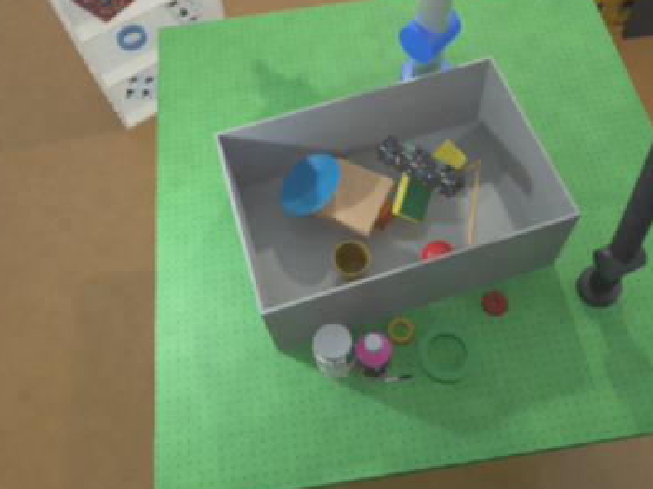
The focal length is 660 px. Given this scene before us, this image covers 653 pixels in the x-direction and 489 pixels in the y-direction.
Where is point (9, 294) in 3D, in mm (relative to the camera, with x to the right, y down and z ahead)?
(-1144, 179, 2440)

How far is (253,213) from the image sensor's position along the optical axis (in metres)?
1.478

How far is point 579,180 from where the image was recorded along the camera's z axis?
145.3cm

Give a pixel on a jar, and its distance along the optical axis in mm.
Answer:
(334, 351), 1198 mm

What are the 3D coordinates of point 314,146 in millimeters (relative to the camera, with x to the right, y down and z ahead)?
(-25, -217, 1444)

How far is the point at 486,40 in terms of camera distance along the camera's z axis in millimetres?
1649

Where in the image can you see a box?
[356,199]

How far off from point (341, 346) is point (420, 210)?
350 millimetres

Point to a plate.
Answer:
(309, 184)

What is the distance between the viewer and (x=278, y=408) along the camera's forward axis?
50.90 inches

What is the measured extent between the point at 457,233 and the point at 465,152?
212 millimetres

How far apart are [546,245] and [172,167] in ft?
2.813

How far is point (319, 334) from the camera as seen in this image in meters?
1.213

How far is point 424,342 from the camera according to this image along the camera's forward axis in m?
1.300

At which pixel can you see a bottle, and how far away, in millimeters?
(374, 354), 1205 millimeters

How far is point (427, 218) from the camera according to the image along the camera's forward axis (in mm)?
1439

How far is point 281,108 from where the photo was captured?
1.604 meters

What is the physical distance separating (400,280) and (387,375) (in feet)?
0.687
